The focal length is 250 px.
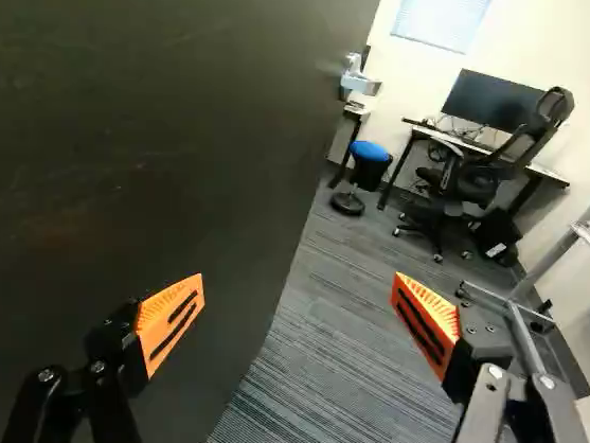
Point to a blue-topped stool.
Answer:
(369, 153)

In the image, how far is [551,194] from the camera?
2.050 metres

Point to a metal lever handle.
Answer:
(361,84)

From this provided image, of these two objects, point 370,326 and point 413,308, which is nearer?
point 413,308

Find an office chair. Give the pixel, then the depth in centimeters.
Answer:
[472,180], 176.5 centimeters

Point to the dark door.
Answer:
(124, 117)

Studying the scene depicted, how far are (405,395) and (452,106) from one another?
2249 millimetres

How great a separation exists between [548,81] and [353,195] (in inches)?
71.11

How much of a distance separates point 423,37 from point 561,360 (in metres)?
2.579

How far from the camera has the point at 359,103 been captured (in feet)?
8.746

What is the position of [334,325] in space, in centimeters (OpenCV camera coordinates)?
(18.7, 50.3, 121.0)

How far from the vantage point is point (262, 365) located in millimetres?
971

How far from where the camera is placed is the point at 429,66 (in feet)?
7.522

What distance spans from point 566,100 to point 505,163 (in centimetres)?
42.4

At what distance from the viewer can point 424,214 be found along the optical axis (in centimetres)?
240.8

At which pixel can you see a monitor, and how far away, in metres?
[488,101], 2.045 metres

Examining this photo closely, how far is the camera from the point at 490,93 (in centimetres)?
201.7

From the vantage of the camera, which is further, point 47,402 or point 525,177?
point 525,177

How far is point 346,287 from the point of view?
145.6 cm

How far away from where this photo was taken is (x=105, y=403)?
0.289 ft

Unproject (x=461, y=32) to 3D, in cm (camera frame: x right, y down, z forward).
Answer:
(140.4, -160.0, 211.3)

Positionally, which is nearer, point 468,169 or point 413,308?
point 413,308
